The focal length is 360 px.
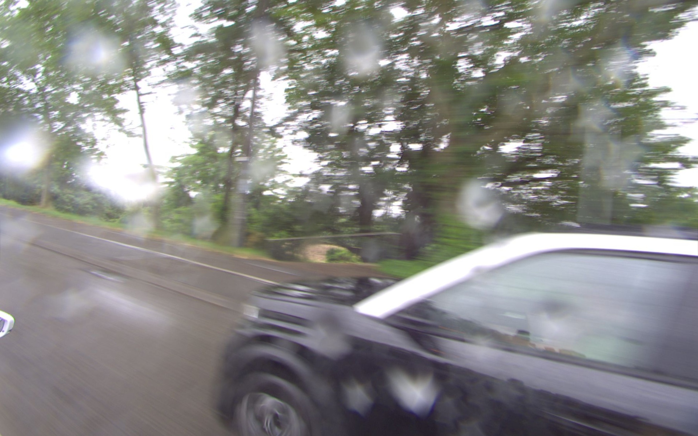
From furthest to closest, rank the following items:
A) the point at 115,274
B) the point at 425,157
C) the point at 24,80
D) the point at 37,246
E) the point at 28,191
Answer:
the point at 28,191 > the point at 24,80 > the point at 425,157 > the point at 37,246 > the point at 115,274

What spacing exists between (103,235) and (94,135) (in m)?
14.1

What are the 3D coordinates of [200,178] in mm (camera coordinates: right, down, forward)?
(-14897, -4658, 35641)

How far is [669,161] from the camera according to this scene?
738 centimetres

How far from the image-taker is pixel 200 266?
8649 mm

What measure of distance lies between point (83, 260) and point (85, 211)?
35.5 meters

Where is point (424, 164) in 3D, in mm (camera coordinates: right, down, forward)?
(3090, -2547, 14921)

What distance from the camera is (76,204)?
3666 cm

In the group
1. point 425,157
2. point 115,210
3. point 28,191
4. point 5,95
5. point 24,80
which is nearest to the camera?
point 425,157

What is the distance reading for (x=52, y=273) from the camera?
22.9 feet

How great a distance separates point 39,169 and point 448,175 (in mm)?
26362

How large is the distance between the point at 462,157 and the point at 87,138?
20.2m

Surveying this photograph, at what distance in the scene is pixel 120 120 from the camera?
72.8 ft

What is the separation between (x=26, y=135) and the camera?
20.5 m

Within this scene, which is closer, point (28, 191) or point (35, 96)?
point (35, 96)

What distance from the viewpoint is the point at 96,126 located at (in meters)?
21.3

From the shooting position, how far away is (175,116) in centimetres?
1532

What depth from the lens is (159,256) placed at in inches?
378

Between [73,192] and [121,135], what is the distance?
26640mm

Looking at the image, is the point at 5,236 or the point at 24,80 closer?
the point at 5,236

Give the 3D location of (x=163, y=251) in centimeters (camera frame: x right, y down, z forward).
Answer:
(-542, 66, 1038)

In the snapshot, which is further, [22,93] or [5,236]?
[22,93]

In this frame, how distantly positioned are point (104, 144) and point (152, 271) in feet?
60.9
